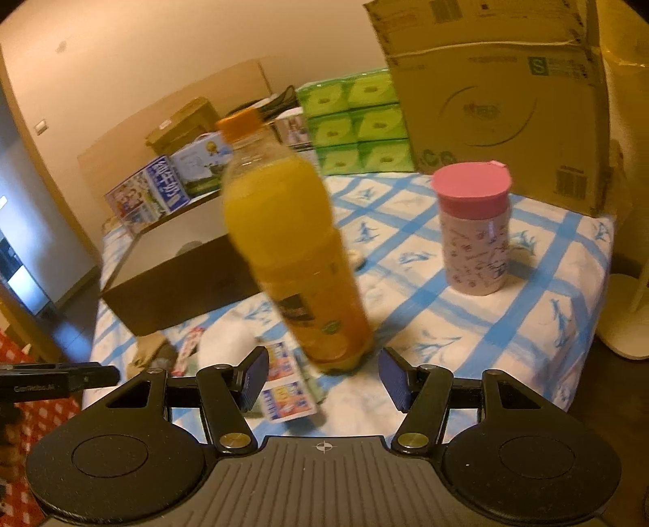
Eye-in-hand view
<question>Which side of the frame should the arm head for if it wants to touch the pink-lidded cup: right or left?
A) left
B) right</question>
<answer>B</answer>
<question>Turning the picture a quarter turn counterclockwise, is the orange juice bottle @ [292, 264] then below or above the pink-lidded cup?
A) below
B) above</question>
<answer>A</answer>
